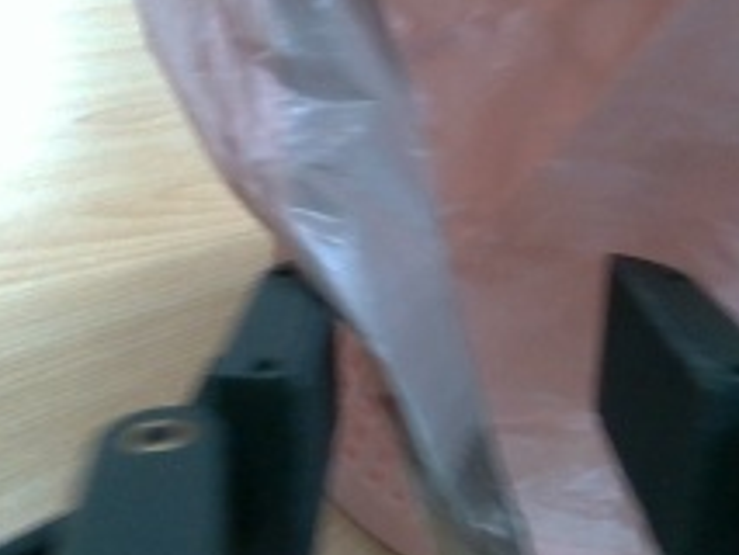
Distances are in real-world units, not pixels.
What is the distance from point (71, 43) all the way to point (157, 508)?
36.4 cm

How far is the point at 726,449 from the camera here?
2.98 inches

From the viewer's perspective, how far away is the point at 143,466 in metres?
0.070

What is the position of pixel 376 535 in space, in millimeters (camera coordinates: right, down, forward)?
(2, 84, 240)

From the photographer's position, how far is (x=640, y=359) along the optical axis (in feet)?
0.302

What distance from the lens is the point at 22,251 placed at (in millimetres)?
284

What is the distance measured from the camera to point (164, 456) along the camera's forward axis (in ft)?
0.234

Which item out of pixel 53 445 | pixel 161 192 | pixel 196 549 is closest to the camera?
pixel 196 549

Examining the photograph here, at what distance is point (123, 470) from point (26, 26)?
36.7 cm

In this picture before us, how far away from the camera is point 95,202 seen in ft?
1.022

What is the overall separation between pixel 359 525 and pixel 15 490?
0.340ft

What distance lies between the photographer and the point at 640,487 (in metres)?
0.091

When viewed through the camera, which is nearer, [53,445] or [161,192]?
[53,445]

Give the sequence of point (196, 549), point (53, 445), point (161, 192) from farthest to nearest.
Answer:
point (161, 192), point (53, 445), point (196, 549)

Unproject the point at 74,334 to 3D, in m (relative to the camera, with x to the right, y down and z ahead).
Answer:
(-0.101, 0.020, 0.266)

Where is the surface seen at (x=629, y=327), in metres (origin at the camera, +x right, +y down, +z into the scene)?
(0.034, 0.007, 0.096)

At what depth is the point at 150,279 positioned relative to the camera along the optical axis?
29.2 centimetres

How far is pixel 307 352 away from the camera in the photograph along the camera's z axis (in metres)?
0.084

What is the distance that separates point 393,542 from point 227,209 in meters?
0.162

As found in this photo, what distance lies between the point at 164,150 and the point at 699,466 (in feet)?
1.001

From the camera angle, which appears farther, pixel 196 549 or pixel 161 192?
pixel 161 192
